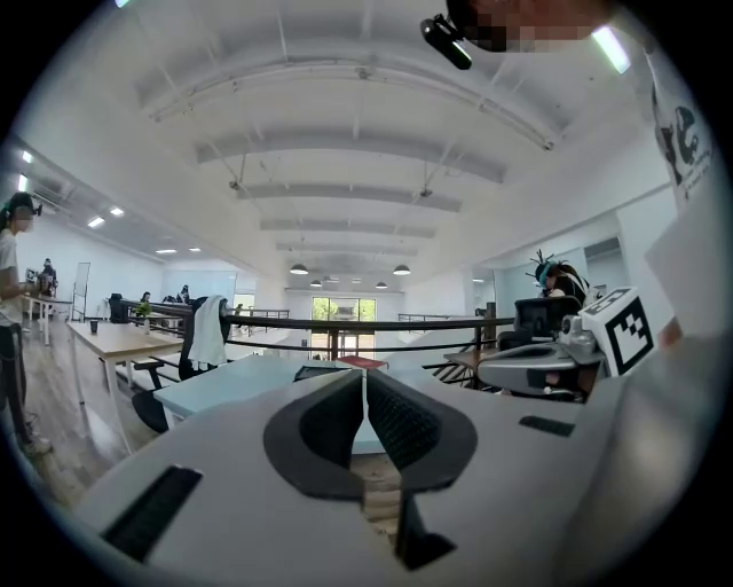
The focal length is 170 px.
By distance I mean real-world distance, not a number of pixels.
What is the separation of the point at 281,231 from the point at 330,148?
335.1cm

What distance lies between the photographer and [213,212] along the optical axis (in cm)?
271.9

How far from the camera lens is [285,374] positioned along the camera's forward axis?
2.708 ft

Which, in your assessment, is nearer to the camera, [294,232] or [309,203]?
[309,203]

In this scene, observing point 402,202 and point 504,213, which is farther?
point 402,202

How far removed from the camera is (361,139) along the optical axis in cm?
220.2

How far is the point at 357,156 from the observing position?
265.0 cm

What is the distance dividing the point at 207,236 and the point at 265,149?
6.693ft

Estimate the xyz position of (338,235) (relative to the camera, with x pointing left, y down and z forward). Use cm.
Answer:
(86.9, -171.6, 538.0)

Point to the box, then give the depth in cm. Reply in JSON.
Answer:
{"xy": [320, 369], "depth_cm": 78.3}

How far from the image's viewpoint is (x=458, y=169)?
2.452 metres

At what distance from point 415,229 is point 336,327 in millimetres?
4819

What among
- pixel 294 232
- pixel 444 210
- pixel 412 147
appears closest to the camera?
pixel 412 147

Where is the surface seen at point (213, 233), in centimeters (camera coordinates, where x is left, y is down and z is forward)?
(315.7, -115.9, 282.1)

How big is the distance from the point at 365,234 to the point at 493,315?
13.550 ft

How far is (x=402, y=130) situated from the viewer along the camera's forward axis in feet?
6.640

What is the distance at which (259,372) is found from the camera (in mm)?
813

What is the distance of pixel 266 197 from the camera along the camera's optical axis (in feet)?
11.222
